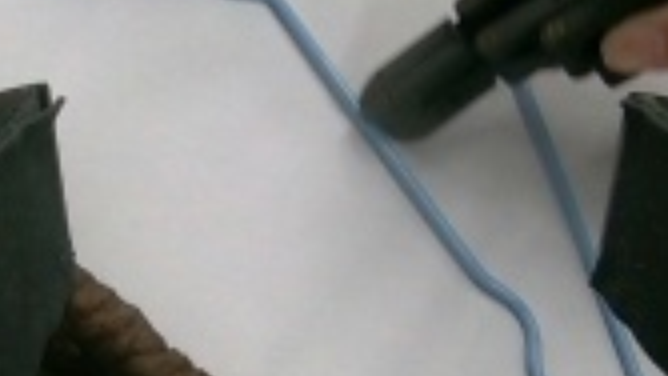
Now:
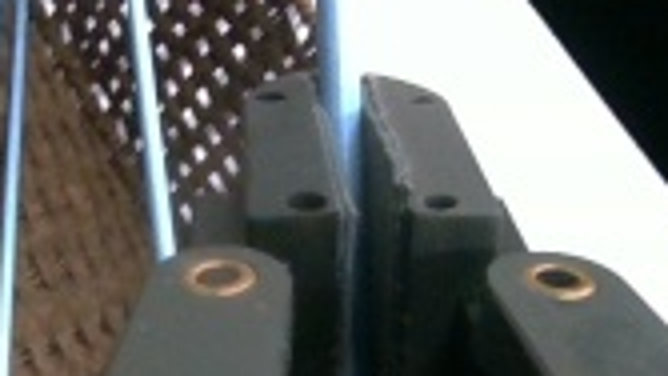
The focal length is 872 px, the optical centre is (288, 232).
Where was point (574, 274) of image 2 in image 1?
on the gripper
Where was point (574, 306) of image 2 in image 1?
on the gripper
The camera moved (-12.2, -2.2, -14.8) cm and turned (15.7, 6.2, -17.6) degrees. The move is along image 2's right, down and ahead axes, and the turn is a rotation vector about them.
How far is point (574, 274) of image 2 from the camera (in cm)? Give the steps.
In image 1: it moves with the camera, so can't triangulate
Estimated depth: about 8.0 cm
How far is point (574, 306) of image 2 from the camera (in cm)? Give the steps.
In image 1: it moves with the camera, so can't triangulate
Estimated depth: about 7.5 cm
